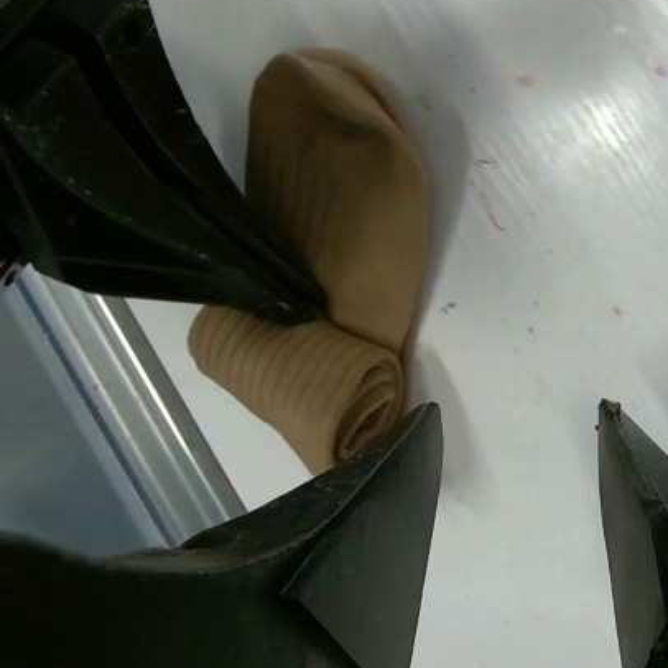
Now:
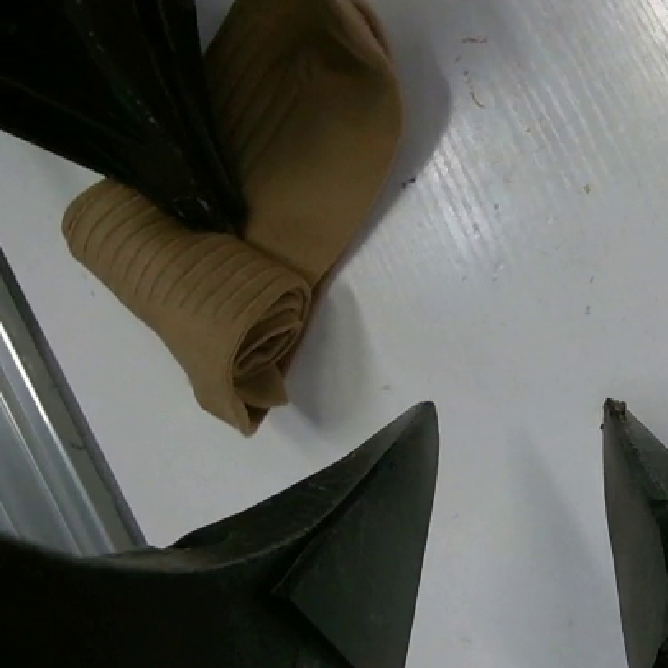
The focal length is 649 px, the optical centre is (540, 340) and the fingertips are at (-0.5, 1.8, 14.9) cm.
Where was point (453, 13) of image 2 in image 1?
[461, 135]
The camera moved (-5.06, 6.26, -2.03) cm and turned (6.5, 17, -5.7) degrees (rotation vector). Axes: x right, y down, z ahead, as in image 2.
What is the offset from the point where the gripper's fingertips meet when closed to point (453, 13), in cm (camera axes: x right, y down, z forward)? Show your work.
Same point in image 1: (461, 135)
Lens distortion: small
With the camera's turn undone = (461, 135) rotated by (-6.5, -17, 5.7) degrees = (277, 184)
Shift in x = 277 - 453 = -176 px
Pixels from centre = 277 - 540 = -263 px
Depth = (focal length · move right - pixels from centre · move ahead) / shift = (649 · (-5.06) - (-263) · (-2.03)) / (-176) = (-3283.94 - 533.89) / (-176) = -3817.83 / (-176) = 21.7 cm
Right of the camera = (x - centre x) · depth / focal length = (453 - 540) · 21.7 / 649 = -2.9 cm
Down from the camera = (y - centre y) · depth / focal length = (13 - 340) · 21.7 / 649 = -10.9 cm
Offset = (right, down, depth) - fingertips = (-2.9, -10.9, 21.7) - (-0.5, 1.8, 14.9) = (-2.4, -12.7, 6.8) cm
Would the fingertips close on that exact spot? no
